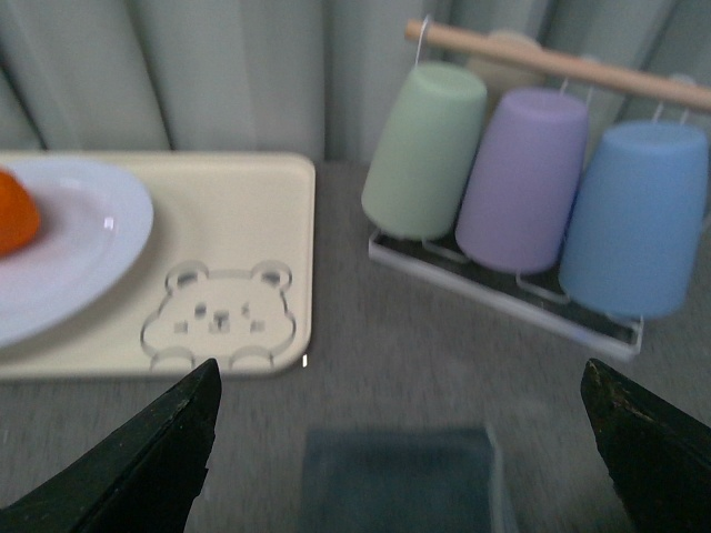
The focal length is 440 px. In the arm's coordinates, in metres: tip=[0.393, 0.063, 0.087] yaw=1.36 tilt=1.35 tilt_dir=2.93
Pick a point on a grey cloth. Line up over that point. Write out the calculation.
Grey cloth: at (400, 483)
Going straight down, the gripper lands: below the picture
Gap right in the picture ≈ 0.017 m
Gap up in the picture ≈ 0.046 m
Picture right, in the arm's axes = (cos(yaw), sin(yaw)) = (cos(1.36), sin(1.36)) = (0.209, 0.978)
Picture up, in the arm's axes = (-sin(yaw), cos(yaw)) = (-0.978, 0.209)
Move = gap right × picture right + gap up × picture up = 0.017 × (0.209, 0.978) + 0.046 × (-0.978, 0.209) = (-0.041, 0.026) m
Target = tip + move = (0.393, 0.063) + (-0.041, 0.026) = (0.352, 0.089) m
Distance to move = √((-0.041)² + 0.026²) = 0.049 m
Already lined up (within 0.02 m)? 0.049 ≥ 0.02, so no
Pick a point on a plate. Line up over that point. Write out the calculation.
Plate: at (78, 245)
Going straight down, the gripper lands: below the picture
Gap right in the picture ≈ -0.260 m
Gap up in the picture ≈ 0.247 m
Picture right, in the arm's axes = (cos(yaw), sin(yaw)) = (cos(1.36), sin(1.36)) = (0.209, 0.978)
Picture up, in the arm's axes = (-sin(yaw), cos(yaw)) = (-0.978, 0.209)
Move = gap right × picture right + gap up × picture up = -0.260 × (0.209, 0.978) + 0.247 × (-0.978, 0.209) = (-0.296, -0.203) m
Target = tip + move = (0.393, 0.063) + (-0.296, -0.203) = (0.097, -0.140) m
Distance to move = √((-0.296)² + (-0.203)²) = 0.359 m
Already lined up (within 0.02 m)? 0.359 ≥ 0.02, so no
